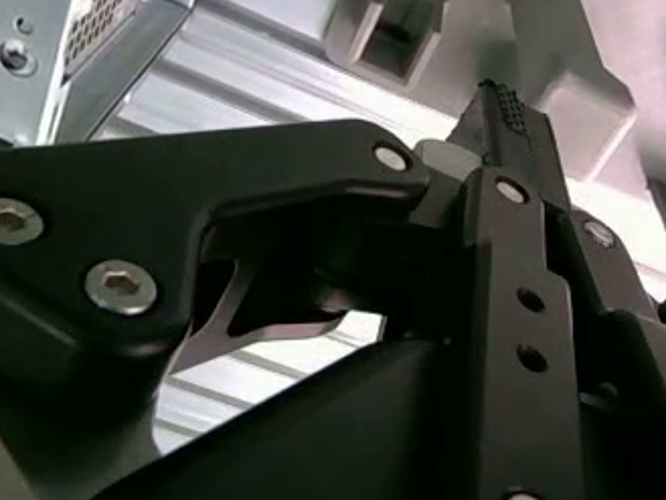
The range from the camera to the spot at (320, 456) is 7 centimetres.
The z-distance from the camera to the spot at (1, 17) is 19 centimetres.
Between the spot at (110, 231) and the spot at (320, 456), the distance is 3 centimetres.
